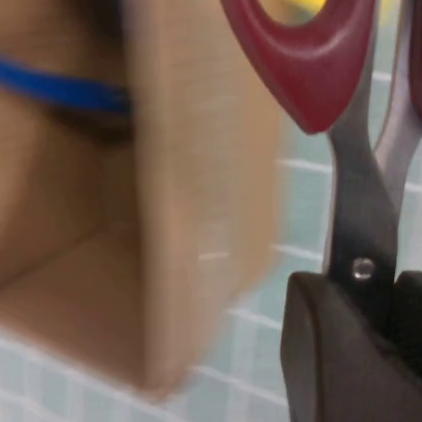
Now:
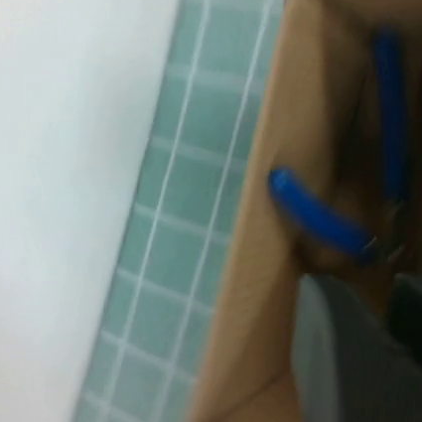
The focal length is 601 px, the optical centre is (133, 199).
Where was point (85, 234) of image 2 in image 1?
out of view
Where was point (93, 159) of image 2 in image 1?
out of view
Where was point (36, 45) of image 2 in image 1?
out of view
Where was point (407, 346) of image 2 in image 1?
on the gripper
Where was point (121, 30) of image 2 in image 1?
out of view
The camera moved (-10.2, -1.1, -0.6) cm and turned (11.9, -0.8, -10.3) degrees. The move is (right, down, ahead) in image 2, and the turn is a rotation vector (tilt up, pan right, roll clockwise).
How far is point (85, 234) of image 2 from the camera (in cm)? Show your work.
In image 1: out of view, so can't triangulate
Depth ≈ 42.4 cm
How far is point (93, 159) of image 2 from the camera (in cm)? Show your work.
In image 1: out of view, so can't triangulate
Depth ≈ 40.3 cm
